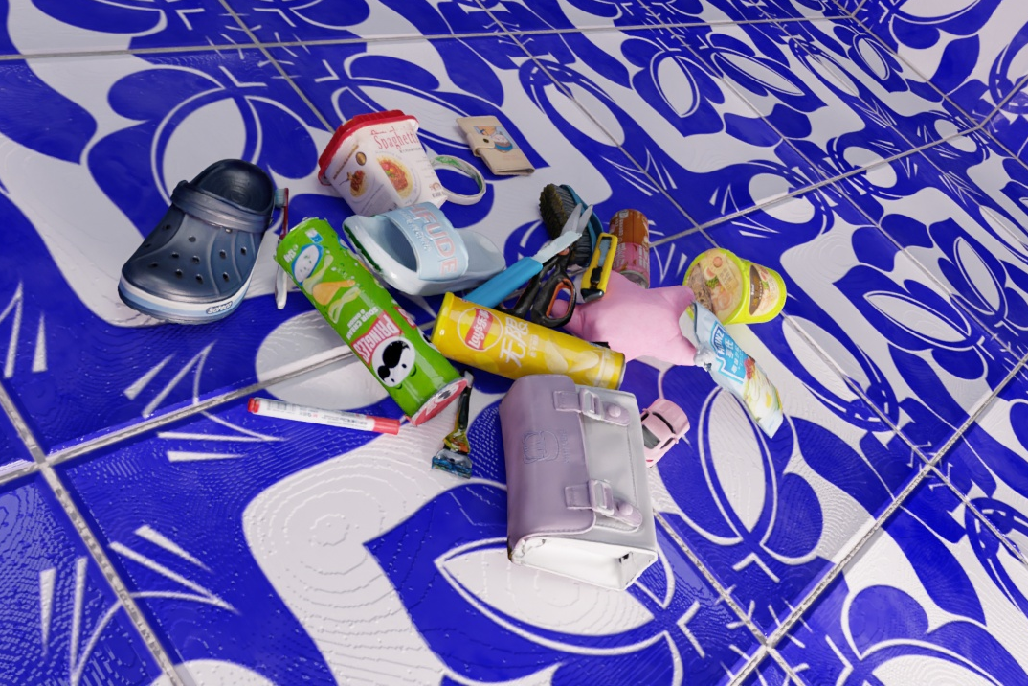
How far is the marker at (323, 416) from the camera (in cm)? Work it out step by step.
Edge pixels: (248, 404), (399, 428)
True span across the line of sight ~ 14.8 cm
Apparent span = sqrt((399 - 248)**2 + (428 - 404)**2) = 153 px
Focal length ~ 880 px
Distance = focal length * true span / apparent span = 880 * 14.8 / 153 = 85.1 cm
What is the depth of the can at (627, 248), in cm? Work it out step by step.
Edge pixels: (633, 209), (640, 286)
True span across the line of sight ~ 10.8 cm
Apparent span = sqrt((640 - 633)**2 + (286 - 209)**2) = 77 px
Distance = focal length * true span / apparent span = 880 * 10.8 / 77 = 123.4 cm
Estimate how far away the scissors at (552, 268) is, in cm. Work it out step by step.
Edge pixels: (590, 206), (513, 316)
True span across the line of sight ~ 17.1 cm
Apparent span = sqrt((590 - 513)**2 + (316 - 206)**2) = 134 px
Distance = focal length * true span / apparent span = 880 * 17.1 / 134 = 112.3 cm
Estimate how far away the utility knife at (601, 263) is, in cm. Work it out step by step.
Edge pixels: (609, 233), (588, 302)
True span across the line of sight ~ 9.2 cm
Apparent span = sqrt((609 - 588)**2 + (302 - 233)**2) = 72 px
Distance = focal length * true span / apparent span = 880 * 9.2 / 72 = 112.4 cm
